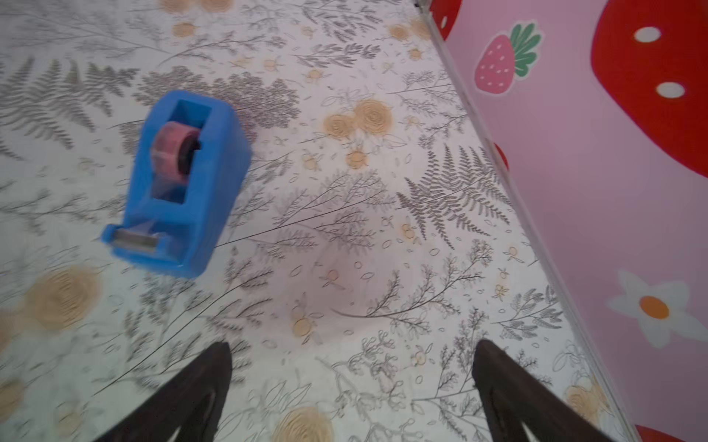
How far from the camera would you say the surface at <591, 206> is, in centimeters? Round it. The depth is 24 centimeters.
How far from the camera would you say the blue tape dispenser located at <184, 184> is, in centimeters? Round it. The depth is 17 centimeters.
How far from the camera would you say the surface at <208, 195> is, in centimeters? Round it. The depth is 17 centimeters.
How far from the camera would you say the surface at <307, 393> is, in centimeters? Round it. The depth is 17 centimeters.
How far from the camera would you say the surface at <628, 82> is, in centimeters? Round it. The depth is 21 centimeters.
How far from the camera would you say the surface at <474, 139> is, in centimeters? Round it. The depth is 29 centimeters.
